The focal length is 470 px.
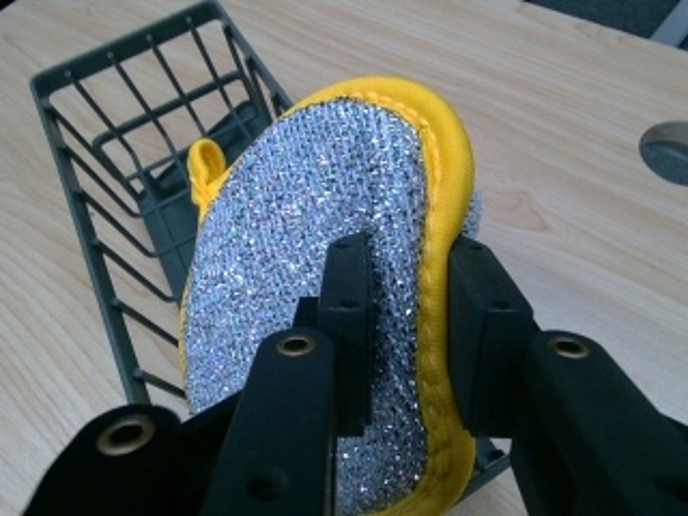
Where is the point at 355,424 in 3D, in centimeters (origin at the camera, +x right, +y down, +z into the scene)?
(0.2, 2.9, 8.0)

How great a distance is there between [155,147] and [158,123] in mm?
74

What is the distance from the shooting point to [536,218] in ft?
0.842

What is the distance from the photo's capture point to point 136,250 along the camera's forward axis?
0.285 meters

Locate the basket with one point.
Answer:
(104,162)

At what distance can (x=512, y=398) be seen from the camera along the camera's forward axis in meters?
0.075

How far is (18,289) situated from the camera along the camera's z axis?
0.936 feet

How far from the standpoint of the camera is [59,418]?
0.797ft

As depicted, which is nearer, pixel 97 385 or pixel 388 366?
pixel 388 366

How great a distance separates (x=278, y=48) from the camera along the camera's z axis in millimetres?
349

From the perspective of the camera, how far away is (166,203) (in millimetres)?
277

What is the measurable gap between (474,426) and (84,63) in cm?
22.2

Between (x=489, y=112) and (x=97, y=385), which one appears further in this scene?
(x=489, y=112)

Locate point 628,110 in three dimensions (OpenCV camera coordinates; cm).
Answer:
(17.8, -9.2, 28.1)

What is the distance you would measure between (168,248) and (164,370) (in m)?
0.069

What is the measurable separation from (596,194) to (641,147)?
0.050m

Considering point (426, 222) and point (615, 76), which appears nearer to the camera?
point (426, 222)

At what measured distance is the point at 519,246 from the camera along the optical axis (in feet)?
0.819
